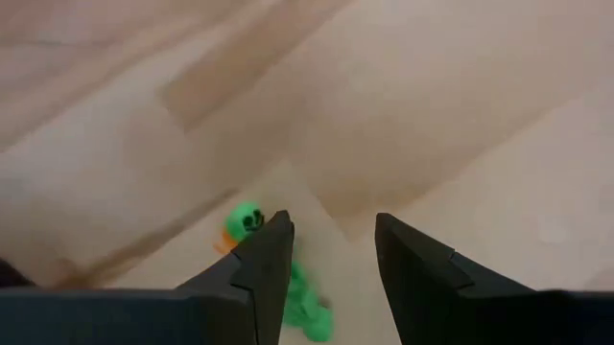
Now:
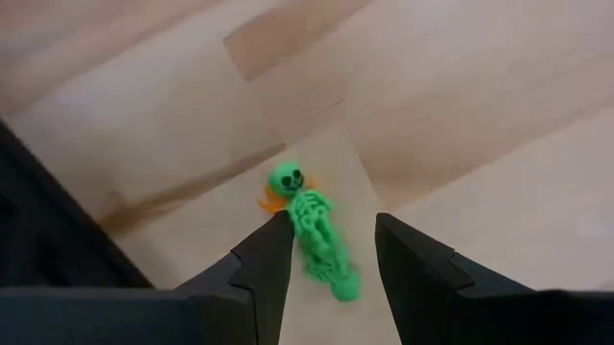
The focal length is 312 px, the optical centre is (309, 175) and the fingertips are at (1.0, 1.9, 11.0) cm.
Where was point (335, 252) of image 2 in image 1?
[301, 296]
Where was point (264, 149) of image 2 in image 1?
[216, 194]
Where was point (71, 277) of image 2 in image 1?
out of view
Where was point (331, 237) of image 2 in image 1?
[298, 276]
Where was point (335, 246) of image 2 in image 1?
[302, 287]
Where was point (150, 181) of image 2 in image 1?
[100, 243]
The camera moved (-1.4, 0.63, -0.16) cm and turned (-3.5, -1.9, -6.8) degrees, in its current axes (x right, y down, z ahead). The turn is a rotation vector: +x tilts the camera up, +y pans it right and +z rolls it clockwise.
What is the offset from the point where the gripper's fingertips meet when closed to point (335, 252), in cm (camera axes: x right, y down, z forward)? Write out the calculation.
In image 1: (301, 296)
Lens distortion: small
Corrected for the turn = (301, 296) rotated by (3.5, 1.9, 6.8) degrees = (299, 273)
Parallax in x = 299 - 335 = -36 px
Pixels from centre = 299 - 309 = -10 px
Depth = (focal length * move right - pixels from centre * move ahead) / parallax = (312 * (-1.4) - (-10) * (-0.16)) / (-36) = (-436.8 - 1.6) / (-36) = -438.4 / (-36) = 12.2 cm
Right of the camera = (x - centre x) * depth / focal length = (335 - 309) * 12.2 / 312 = 1.0 cm
Down from the camera = (y - centre y) * depth / focal length = (252 - 175) * 12.2 / 312 = 3.0 cm
From the fingertips = (right, down, depth) - fingertips = (1.0, 3.0, 12.2) - (1.0, 1.9, 11.0) = (0.0, 1.1, 1.2) cm
If I closed now, would that point be between the fingertips? maybe
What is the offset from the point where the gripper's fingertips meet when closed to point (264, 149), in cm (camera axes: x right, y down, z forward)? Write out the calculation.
In image 1: (216, 194)
Lens distortion: small
Corrected for the turn = (216, 194) rotated by (3.5, 1.9, 6.8) degrees = (227, 164)
Parallax in x = 227 - 264 = -37 px
Pixels from centre = 227 - 309 = -82 px
Depth = (focal length * move right - pixels from centre * move ahead) / parallax = (312 * (-1.4) - (-82) * (-0.16)) / (-37) = (-436.8 - 13.12) / (-37) = -449.92 / (-37) = 12.2 cm
Right of the camera = (x - centre x) * depth / focal length = (264 - 309) * 12.2 / 312 = -1.8 cm
Down from the camera = (y - centre y) * depth / focal length = (149 - 175) * 12.2 / 312 = -1.0 cm
From the fingertips = (right, down, depth) - fingertips = (-1.8, -1.0, 12.2) - (1.0, 1.9, 11.0) = (-2.8, -2.9, 1.2) cm
If I closed now, would that point be between the fingertips? no
